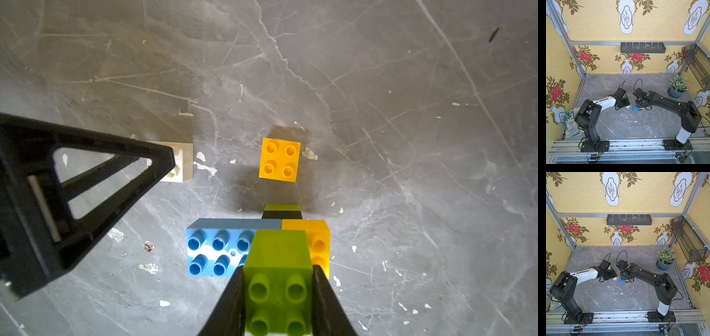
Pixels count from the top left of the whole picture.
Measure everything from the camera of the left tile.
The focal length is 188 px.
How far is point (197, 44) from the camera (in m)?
0.150
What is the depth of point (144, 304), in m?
0.180
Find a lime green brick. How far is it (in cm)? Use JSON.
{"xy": [278, 256], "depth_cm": 8.5}
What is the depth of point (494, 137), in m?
0.155
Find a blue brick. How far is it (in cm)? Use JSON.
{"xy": [215, 248], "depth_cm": 11.7}
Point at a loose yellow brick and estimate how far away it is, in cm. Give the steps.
Pixel: (279, 160)
Opposite edges: (277, 179), (282, 140)
Size in the image = sqrt((282 - 277)^2 + (179 - 140)^2) = 39 px
True size: about 2.8 cm
Distance from the camera = focal length * true size / size in the image = 188 * 2.8 / 39 = 13.5 cm
